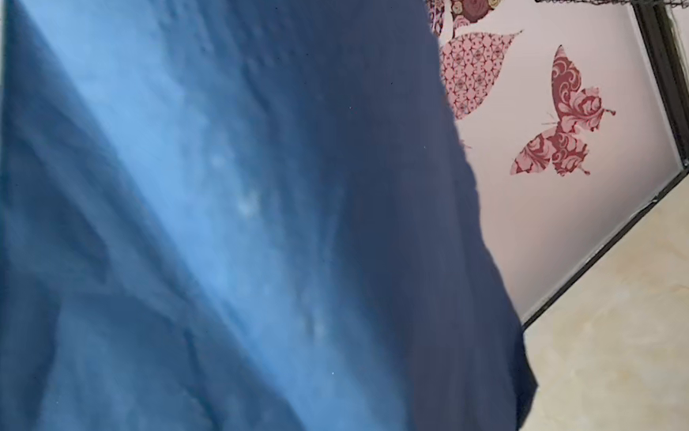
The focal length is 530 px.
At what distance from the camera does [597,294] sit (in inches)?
26.88

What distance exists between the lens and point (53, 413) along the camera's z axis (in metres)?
0.09

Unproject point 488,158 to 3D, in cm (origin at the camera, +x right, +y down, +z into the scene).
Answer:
(20.0, -7.3, 70.7)

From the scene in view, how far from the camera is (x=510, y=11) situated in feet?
2.14

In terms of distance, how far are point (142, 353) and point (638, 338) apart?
655 millimetres

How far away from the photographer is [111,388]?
0.09 m

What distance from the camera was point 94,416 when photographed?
8.7 cm

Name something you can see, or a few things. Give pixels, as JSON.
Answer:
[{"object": "navy napkin", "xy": [224, 284]}]

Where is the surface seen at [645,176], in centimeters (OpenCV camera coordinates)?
(48.8, -6.1, 77.9)

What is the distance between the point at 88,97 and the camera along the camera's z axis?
0.246 ft

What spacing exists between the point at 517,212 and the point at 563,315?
15.5cm

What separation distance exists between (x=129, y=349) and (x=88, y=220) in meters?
0.02

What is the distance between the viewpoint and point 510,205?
73.7 cm

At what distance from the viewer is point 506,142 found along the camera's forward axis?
2.313 ft

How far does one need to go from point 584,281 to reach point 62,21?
756 mm
